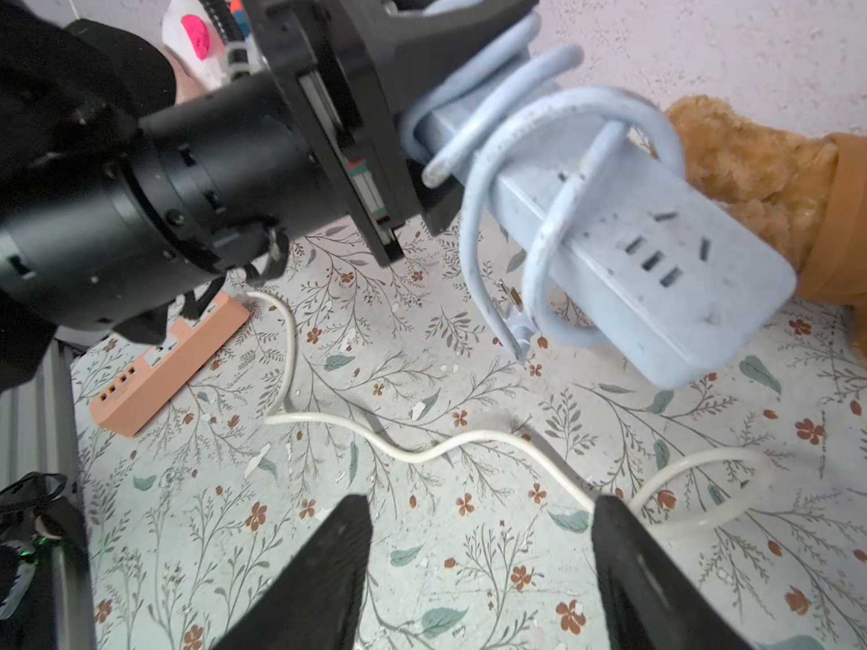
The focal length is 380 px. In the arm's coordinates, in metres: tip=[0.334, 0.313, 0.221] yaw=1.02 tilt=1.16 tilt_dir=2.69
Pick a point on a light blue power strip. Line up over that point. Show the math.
Light blue power strip: at (649, 251)
Spot straight below the gripper: (552, 593)
Error right in the image ≈ 0.052 m
Error up in the image ≈ 0.059 m
Image right, in the arm's axes = (cos(yaw), sin(yaw)) = (cos(1.02), sin(1.02)) = (0.523, 0.852)
Image up, in the arm's axes = (-sin(yaw), cos(yaw)) = (-0.852, 0.523)
Move = error right · image right + error up · image up = 0.052 · (0.523, 0.852) + 0.059 · (-0.852, 0.523) = (-0.023, 0.075) m
New position = tip + move = (0.334, 0.313) + (-0.023, 0.075) = (0.311, 0.388) m
Distance to move = √((-0.023)² + 0.075²) = 0.078 m
Already lined up (within 0.02 m)? 0.078 ≥ 0.02, so no
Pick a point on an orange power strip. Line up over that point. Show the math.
Orange power strip: at (168, 363)
Spot straight below the gripper: (552, 593)
Error right in the image ≈ -0.377 m
Error up in the image ≈ 0.185 m
Image right, in the arm's axes = (cos(yaw), sin(yaw)) = (cos(1.02), sin(1.02)) = (0.523, 0.852)
Image up, in the arm's axes = (-sin(yaw), cos(yaw)) = (-0.852, 0.523)
Move = error right · image right + error up · image up = -0.377 · (0.523, 0.852) + 0.185 · (-0.852, 0.523) = (-0.355, -0.224) m
New position = tip + move = (0.334, 0.313) + (-0.355, -0.224) = (-0.021, 0.089) m
Distance to move = √((-0.355)² + (-0.224)²) = 0.420 m
Already lined up (within 0.02 m)? 0.420 ≥ 0.02, so no
